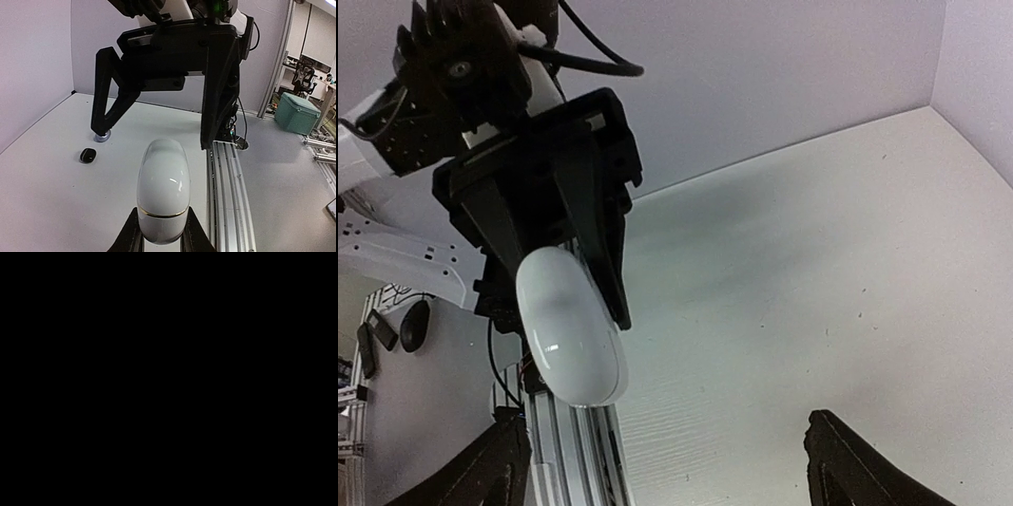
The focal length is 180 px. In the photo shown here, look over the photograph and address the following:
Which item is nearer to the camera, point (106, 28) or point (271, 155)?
point (271, 155)

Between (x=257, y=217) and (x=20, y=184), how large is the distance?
0.669 metres

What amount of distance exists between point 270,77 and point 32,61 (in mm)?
1099

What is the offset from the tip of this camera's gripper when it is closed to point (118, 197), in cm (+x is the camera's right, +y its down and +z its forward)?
(-11.3, 13.7, 32.6)

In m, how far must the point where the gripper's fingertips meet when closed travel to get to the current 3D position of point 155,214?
0.040

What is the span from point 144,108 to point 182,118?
0.183 metres

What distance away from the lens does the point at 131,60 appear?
174 mm

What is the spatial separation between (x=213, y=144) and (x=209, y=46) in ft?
1.852

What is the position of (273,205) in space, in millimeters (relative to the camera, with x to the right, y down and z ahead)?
(322, 240, 411)

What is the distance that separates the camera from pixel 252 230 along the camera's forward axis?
0.347 meters

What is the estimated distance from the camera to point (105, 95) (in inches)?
5.81

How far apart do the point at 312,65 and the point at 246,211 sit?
15.532 feet

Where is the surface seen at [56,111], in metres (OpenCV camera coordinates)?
(-0.496, -0.050, 0.731)

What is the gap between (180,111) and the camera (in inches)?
33.34

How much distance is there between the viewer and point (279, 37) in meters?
0.656

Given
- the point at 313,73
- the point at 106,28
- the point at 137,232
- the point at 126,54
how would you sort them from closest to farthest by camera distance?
the point at 137,232, the point at 126,54, the point at 106,28, the point at 313,73

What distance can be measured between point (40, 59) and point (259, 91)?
1.054 meters

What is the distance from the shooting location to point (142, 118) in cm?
75.4

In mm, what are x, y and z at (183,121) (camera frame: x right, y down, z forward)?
(90, -6, 767)

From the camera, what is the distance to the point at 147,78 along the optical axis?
0.184m

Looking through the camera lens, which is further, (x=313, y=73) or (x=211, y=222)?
(x=313, y=73)

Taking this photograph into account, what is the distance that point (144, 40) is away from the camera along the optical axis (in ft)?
0.516

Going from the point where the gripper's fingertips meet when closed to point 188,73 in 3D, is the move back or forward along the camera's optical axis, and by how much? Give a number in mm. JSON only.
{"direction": "forward", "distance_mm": 79}

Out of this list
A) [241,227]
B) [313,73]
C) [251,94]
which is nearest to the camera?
[241,227]

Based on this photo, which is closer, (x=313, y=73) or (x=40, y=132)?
(x=40, y=132)

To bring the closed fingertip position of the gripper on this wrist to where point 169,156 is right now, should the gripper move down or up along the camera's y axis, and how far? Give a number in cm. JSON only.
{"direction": "up", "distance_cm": 3.8}

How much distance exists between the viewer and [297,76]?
133.95 inches
